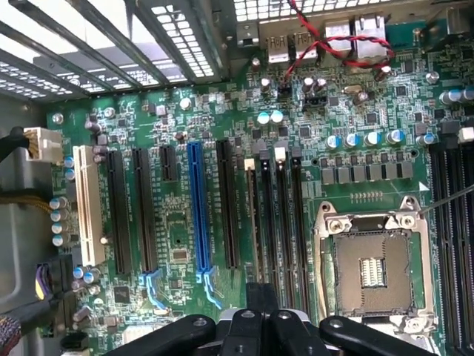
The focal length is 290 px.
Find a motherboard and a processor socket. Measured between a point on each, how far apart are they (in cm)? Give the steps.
Motherboard: pixel (178, 245), depth ≈ 21.6 cm
Processor socket: pixel (374, 270), depth ≈ 20.1 cm
Difference across the image ≈ 13.9 cm
Depth difference = 21.6 − 20.1 = 1.5 cm
Straight-line distance = √(difference across the image² + depth difference²) = √(13.9² + 1.5²) = 14.0 cm
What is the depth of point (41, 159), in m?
0.200
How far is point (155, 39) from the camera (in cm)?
14.3
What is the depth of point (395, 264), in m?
0.199
